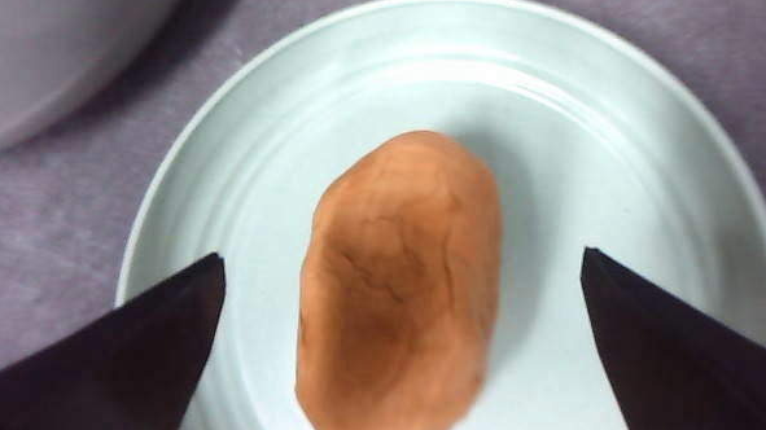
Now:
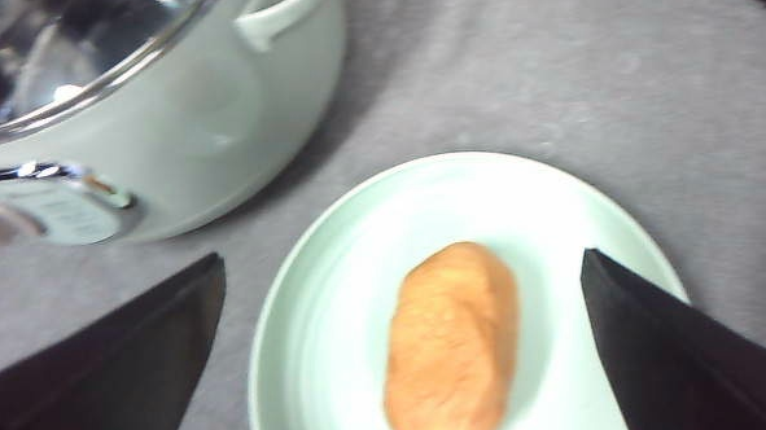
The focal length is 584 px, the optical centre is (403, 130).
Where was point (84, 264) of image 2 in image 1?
out of view
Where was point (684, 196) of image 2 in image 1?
[742, 35]
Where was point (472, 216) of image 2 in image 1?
[429, 90]
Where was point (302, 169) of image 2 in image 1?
[185, 38]
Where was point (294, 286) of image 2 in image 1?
[174, 210]
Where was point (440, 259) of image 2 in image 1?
[376, 162]
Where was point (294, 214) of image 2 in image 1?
[178, 103]
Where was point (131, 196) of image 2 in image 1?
out of view
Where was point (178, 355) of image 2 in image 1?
on the gripper
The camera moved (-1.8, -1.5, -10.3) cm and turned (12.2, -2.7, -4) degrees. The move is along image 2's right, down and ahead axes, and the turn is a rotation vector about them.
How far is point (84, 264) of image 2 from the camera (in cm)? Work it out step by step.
In image 1: out of view, so can't triangulate
Depth by eye ~ 36.7 cm
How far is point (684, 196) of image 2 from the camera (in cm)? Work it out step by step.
In image 1: (742, 35)
Lens distortion: small
Without the rotation = (742, 35) rotated by (-12.2, 2.7, 4) degrees = (779, 185)
Disparity in x = 779 - 684 = 95 px
Pixels from centre = 779 - 403 = 376 px
Depth = (focal length * move right - pixels from centre * move ahead) / disparity = (584 * (-1.8) - 376 * (-10.3)) / 95 = (-1051.2 - (-3872.8)) / 95 = 2821.6 / 95 = 29.7 cm
